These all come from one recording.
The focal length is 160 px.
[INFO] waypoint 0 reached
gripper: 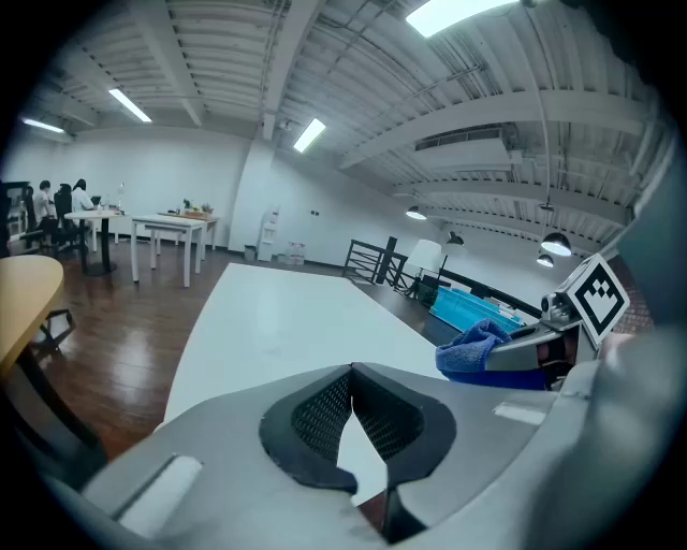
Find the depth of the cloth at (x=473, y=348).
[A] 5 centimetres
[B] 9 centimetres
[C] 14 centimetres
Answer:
C
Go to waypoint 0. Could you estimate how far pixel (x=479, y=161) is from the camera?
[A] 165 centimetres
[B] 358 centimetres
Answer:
A
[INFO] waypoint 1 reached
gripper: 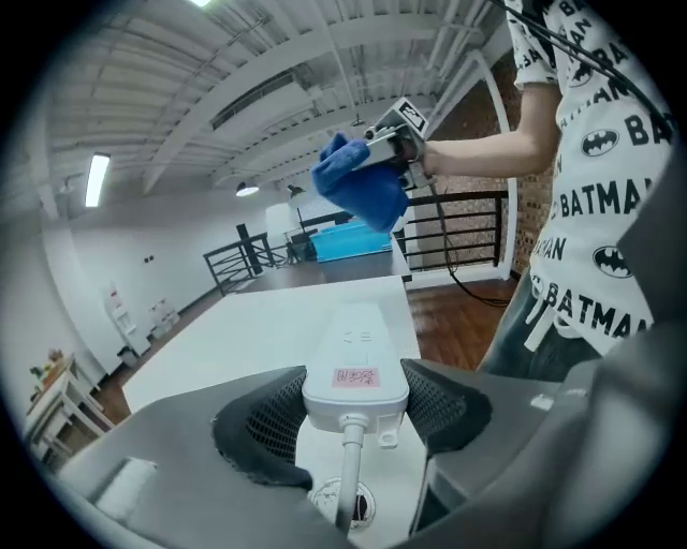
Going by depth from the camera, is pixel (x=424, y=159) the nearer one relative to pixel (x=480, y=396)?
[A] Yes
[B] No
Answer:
B
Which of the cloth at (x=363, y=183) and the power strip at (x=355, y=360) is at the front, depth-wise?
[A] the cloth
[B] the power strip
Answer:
B
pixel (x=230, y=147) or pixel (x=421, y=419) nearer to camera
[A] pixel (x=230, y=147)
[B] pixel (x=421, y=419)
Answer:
B
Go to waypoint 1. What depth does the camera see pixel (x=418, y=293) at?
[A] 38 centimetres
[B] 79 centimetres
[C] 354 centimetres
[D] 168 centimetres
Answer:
D
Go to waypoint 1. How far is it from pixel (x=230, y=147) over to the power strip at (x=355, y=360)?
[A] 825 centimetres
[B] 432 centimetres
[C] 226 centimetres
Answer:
B
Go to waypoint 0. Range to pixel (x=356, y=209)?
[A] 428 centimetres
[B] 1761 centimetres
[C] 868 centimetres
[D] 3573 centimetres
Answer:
A
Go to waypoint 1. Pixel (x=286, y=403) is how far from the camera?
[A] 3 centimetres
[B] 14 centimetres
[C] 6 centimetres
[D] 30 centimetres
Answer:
C
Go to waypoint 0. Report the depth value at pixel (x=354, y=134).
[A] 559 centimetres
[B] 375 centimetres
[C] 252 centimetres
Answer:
C
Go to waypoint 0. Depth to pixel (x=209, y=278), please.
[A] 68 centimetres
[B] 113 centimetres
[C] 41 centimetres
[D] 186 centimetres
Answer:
D
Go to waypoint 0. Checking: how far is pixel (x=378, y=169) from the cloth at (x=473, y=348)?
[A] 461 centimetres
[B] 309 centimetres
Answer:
A
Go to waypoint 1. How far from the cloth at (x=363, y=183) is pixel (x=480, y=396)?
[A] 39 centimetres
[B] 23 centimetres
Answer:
B
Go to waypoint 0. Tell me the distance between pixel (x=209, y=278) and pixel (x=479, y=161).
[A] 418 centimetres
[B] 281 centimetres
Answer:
A
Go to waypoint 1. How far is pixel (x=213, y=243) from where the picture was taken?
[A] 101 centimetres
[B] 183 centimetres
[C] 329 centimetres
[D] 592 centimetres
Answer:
C
